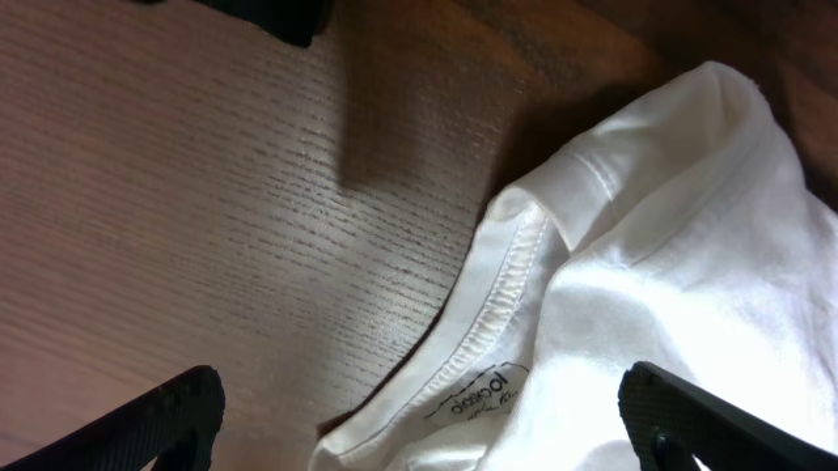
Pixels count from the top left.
In the camera view, which horizontal direction from the gripper is the label seen at (485, 398) in? right
Is the label seen at (485, 398) to the right of the creased T-shirt seen at (652, 255) or to the left of it, in the image? left
In the image, does the creased T-shirt seen at (652, 255) appear up or down from the label seen at (485, 398)? up
Against the creased T-shirt seen at (652, 255), is the label seen at (485, 398) nearer to or farther from the camera? Reply closer or farther. farther
